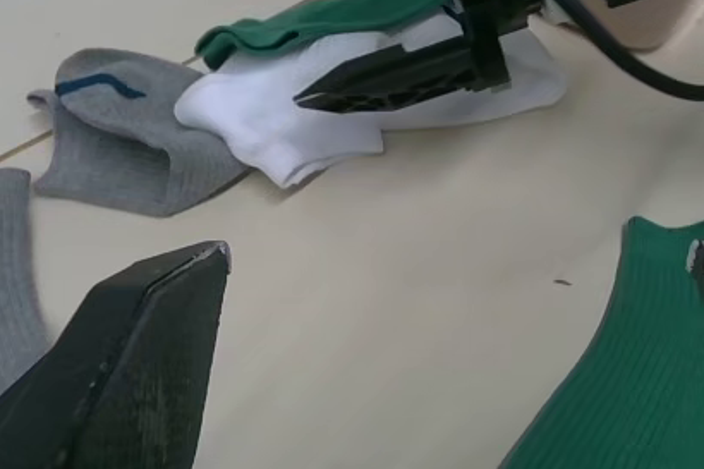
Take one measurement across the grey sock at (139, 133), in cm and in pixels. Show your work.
Physical span ≈ 8.2 cm
Endpoints: (52, 116), (229, 151)
Span in pixels = √((229 − 52)² + (151 − 116)²) = 180 px
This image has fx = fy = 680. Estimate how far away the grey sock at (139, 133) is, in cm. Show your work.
Depth = focal length × physical span / span in pixels = 680 × 8.2 / 180 = 31.0 cm
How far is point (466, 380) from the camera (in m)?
0.250
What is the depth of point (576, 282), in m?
0.288
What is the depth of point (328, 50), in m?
0.318
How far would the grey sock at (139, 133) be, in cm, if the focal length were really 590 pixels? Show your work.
Depth = focal length × physical span / span in pixels = 590 × 8.2 / 180 = 26.9 cm
